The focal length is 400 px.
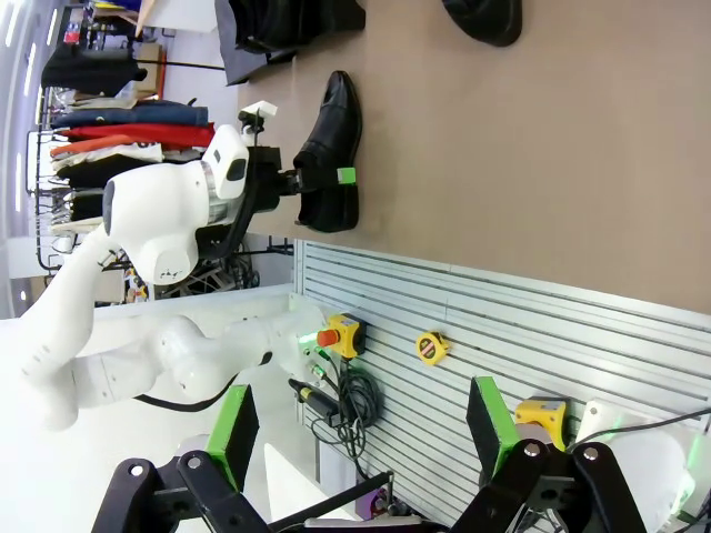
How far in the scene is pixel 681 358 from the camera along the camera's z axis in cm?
40.1

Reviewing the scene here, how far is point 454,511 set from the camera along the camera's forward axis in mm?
731

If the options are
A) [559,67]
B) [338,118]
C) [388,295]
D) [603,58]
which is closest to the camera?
[603,58]

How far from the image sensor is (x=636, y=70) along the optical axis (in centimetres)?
30.5

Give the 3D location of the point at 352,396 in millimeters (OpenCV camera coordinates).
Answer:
(-8, 280, 910)

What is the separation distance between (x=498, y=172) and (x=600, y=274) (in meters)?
0.174

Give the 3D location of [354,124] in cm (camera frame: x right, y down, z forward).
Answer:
(-0.2, -24.4, 62.6)

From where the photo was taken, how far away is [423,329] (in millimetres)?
771

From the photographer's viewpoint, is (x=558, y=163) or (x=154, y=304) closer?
(x=558, y=163)

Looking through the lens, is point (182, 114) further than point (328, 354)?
Yes

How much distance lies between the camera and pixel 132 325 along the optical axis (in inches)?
65.40

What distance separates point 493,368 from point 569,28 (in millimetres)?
531

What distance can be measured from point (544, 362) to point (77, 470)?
165.4cm

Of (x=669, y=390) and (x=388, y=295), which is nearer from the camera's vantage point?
(x=669, y=390)

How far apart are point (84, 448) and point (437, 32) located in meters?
1.725

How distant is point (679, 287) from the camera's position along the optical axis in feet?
1.010

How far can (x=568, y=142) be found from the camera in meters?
0.385

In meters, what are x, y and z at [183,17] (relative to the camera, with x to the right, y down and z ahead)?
(-1.708, -2.563, 3.172)

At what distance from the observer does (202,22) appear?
11.073 ft

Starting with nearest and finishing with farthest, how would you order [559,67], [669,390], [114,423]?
1. [559,67]
2. [669,390]
3. [114,423]

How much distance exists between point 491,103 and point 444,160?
10.3 cm

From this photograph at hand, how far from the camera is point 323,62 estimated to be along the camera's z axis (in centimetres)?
69.4

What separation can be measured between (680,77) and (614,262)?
0.212 m
